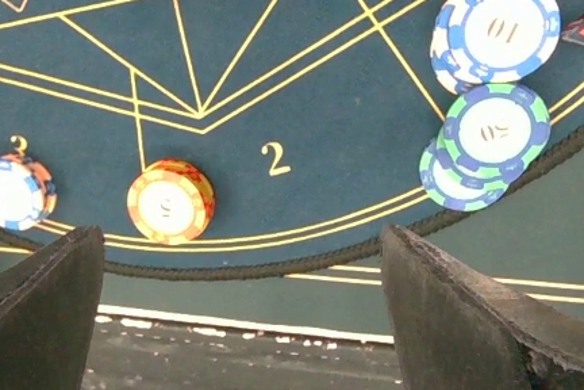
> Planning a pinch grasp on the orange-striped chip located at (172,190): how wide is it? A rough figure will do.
around 0.04 metres
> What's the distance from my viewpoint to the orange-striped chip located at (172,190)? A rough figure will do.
around 0.28 metres
